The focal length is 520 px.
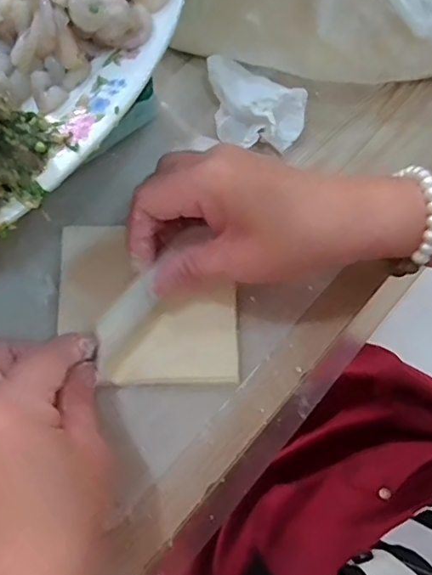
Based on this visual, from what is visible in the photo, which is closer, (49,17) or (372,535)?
(49,17)

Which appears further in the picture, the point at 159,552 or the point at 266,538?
the point at 266,538

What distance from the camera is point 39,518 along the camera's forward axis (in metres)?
0.20

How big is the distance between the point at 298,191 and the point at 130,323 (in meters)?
0.12

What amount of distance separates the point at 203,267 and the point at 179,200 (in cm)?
3.8

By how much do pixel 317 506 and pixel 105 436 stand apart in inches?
8.71

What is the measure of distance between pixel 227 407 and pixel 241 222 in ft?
0.35

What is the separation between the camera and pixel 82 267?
0.30 metres

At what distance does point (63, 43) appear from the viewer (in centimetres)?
23.6

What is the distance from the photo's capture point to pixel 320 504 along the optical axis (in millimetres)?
426

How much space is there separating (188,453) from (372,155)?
0.22 metres

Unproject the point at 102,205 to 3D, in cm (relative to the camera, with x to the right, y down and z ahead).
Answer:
(-7.2, -5.2, 33.1)

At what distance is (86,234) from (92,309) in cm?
4.6

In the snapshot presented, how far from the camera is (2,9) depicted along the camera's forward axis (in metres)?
0.25

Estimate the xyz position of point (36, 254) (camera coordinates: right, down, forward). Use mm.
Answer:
(-108, -20, 316)

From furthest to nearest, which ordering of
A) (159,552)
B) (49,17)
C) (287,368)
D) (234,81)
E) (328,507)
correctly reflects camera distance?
(328,507)
(234,81)
(287,368)
(159,552)
(49,17)

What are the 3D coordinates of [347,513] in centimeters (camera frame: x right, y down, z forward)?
(9.8, 16.8, 39.6)

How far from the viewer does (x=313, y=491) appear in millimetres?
446

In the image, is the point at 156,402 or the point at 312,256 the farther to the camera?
the point at 156,402

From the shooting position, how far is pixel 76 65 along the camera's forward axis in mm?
239

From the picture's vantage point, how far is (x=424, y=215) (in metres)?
0.25

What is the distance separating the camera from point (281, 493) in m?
0.47

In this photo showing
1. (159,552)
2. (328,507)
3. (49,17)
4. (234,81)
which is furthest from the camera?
(328,507)
